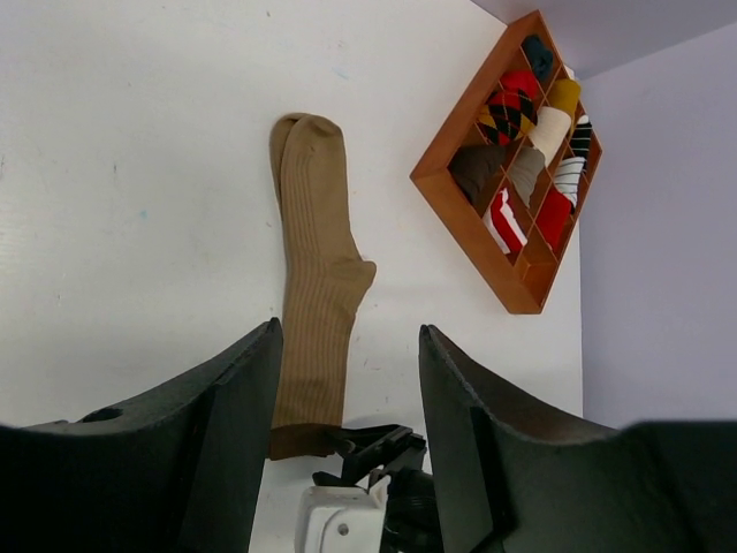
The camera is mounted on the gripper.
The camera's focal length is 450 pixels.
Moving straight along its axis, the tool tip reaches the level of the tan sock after 8 in.
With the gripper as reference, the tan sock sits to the left.
